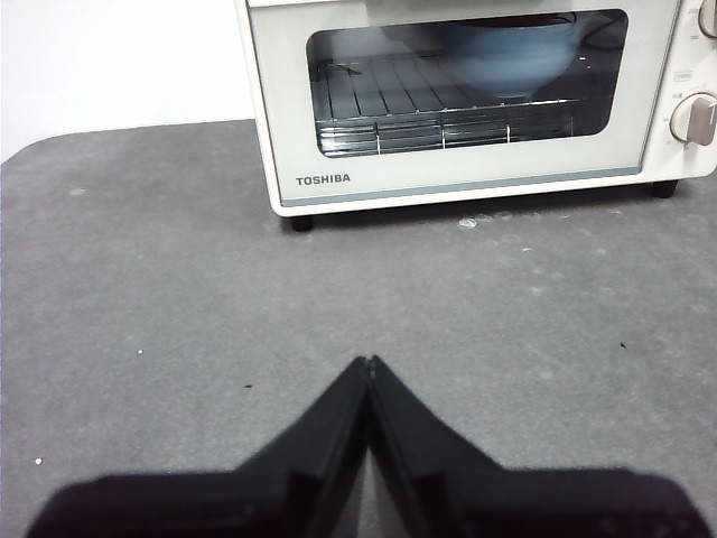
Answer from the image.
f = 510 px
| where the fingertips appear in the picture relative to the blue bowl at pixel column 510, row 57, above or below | Below |
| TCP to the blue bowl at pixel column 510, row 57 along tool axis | 28 centimeters |
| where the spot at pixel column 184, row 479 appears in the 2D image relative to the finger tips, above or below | Below |
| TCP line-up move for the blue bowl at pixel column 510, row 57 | Right: 10 centimeters, then up: 8 centimeters |
